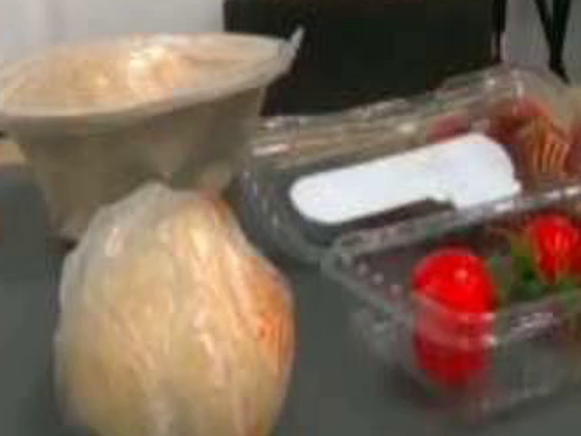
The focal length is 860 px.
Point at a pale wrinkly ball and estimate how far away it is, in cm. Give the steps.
Pixel: (171, 348)
Edges: (59, 319), (293, 342)
Size in pixels = √((293 − 59)² + (342 − 319)²) = 235 px
Real size ≈ 7.4 cm
Distance from the camera = focal length × real size ÷ size in pixels = 860 × 7.4 ÷ 235 = 27.1 cm
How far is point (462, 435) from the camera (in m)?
0.282
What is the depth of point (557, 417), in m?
0.290
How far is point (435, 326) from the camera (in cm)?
27.9
